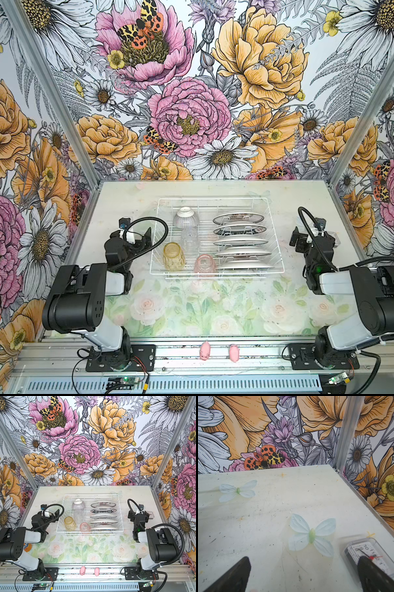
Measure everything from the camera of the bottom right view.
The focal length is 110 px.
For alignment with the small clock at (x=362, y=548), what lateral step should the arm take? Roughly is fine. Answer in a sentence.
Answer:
Taken left-right from the claw, the small clock at (x=362, y=548) is located 10 cm right.
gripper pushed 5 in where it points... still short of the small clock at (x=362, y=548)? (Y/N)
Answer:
N.
